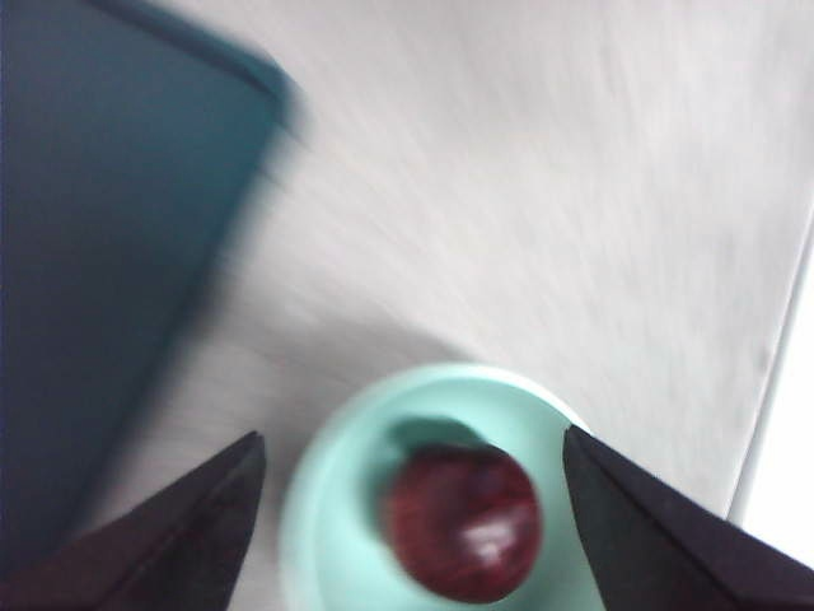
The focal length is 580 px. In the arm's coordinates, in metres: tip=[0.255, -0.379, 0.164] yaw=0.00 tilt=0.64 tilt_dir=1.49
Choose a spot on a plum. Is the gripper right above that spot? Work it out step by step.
Plum: at (463, 522)
Where the gripper would land: (402, 460)
Error right in the picture ≈ 0.020 m
Error up in the picture ≈ -0.022 m
Picture right, in the arm's axes = (cos(yaw), sin(yaw)) = (cos(0.00), sin(0.00)) = (1.000, 0.000)
Picture up, in the arm's axes = (-sin(yaw), cos(yaw)) = (0.000, 1.000)
Move = error right × picture right + error up × picture up = 0.020 × (1.000, 0.000) + (-0.022) × (0.000, 1.000) = (0.020, -0.022) m
Goal = tip + move = (0.255, -0.379) + (0.020, -0.022) = (0.275, -0.401) m
Distance to move = √(0.020² + (-0.022)²) = 0.030 m
Lined up (within 0.02 m)? 0.030 ≥ 0.02, so no
